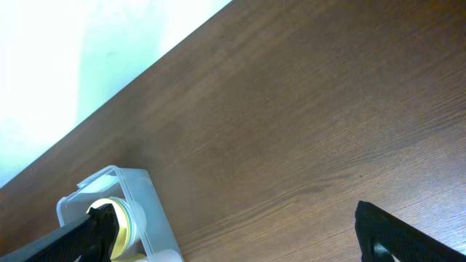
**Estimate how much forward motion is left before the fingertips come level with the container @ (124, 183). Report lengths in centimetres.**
29.0 cm

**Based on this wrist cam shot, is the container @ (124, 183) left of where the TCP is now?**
yes

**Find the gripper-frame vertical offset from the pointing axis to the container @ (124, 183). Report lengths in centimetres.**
down: 20.5 cm

